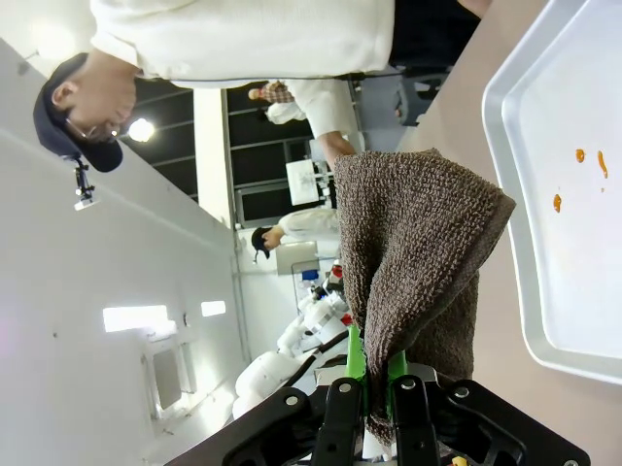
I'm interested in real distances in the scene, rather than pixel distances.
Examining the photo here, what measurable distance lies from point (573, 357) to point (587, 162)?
0.677 ft

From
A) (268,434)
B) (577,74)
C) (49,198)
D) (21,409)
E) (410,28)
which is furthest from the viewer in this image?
(49,198)

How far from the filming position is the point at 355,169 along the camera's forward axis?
12.0cm

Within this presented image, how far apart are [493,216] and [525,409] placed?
0.482 m

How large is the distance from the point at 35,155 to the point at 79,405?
1.497 metres

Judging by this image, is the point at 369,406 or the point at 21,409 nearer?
the point at 369,406

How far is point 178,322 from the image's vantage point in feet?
10.822

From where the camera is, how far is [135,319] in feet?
8.287

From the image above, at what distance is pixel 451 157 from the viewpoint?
23.35 inches

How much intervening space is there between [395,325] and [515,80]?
0.395 meters

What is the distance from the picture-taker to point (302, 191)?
5072 mm

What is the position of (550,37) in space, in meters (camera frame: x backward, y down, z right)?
(-0.257, -0.213, 0.253)

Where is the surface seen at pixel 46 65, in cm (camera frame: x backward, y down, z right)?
(-168.1, -118.4, -172.4)

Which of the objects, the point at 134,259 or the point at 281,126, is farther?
the point at 281,126

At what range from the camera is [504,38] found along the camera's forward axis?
1.124ft

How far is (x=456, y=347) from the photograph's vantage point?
0.410ft

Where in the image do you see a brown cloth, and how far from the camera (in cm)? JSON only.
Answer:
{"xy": [417, 262], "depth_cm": 10.4}

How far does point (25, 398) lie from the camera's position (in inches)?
48.55
